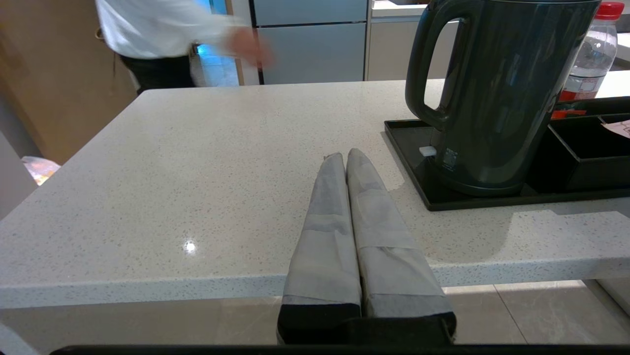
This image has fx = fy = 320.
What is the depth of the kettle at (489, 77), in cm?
38.3
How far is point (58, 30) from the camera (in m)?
1.562
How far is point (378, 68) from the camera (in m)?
2.137
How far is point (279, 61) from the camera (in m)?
2.033
